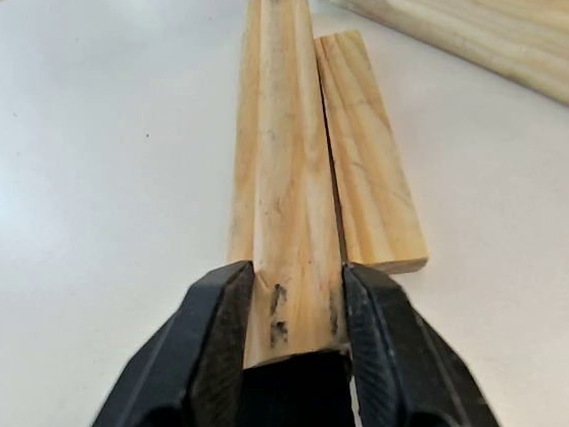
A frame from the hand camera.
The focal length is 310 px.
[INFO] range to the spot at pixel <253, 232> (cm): 11.1
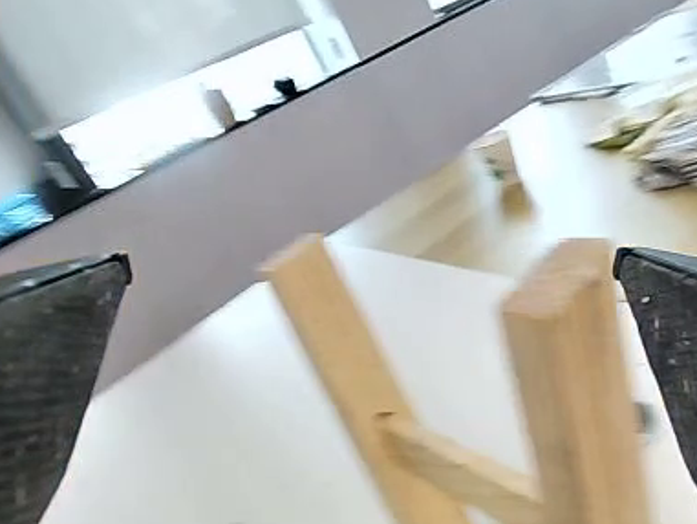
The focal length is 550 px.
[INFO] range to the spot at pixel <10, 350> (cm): 7.0
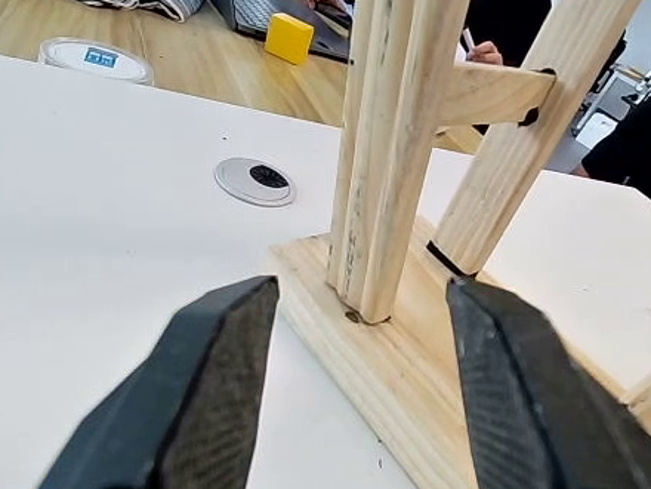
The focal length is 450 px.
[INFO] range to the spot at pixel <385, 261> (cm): 19.8
